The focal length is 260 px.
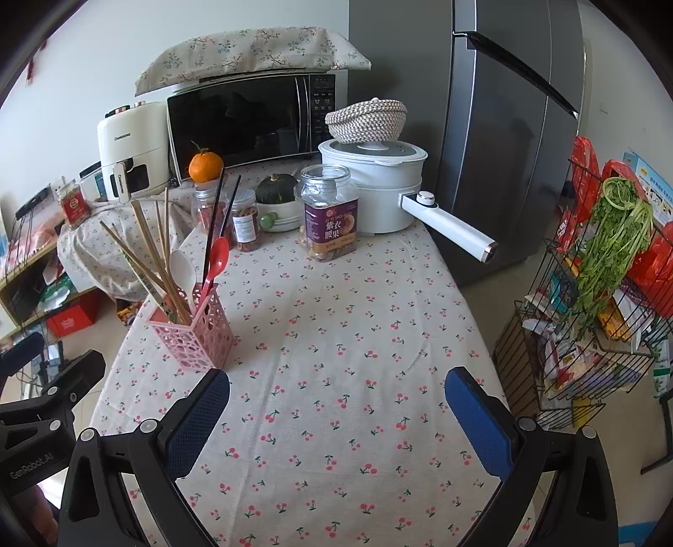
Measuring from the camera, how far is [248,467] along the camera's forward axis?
0.734 feet

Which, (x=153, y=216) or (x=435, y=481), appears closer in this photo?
(x=435, y=481)

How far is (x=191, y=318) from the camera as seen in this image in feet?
0.937

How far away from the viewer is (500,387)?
11.36 inches

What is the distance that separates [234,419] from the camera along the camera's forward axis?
266 mm

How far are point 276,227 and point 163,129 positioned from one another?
49.9 centimetres

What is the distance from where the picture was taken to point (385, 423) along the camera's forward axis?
267 millimetres

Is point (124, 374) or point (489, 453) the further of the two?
point (124, 374)

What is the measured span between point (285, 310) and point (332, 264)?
136 millimetres

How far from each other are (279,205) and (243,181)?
25.7 centimetres

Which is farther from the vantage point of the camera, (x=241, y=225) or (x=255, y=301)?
(x=241, y=225)

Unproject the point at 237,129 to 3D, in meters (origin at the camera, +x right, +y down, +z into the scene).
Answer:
(-0.260, -0.426, 0.528)

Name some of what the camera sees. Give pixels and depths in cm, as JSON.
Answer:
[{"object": "pink basket", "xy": [193, 333], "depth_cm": 24.6}]

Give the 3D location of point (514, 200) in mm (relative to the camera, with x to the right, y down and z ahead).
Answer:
(580, -314, 669)

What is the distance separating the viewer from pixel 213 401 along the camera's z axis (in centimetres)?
8.9

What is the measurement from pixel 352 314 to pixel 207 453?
282 millimetres

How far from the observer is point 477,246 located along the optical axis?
14.46 inches

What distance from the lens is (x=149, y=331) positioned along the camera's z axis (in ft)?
1.161
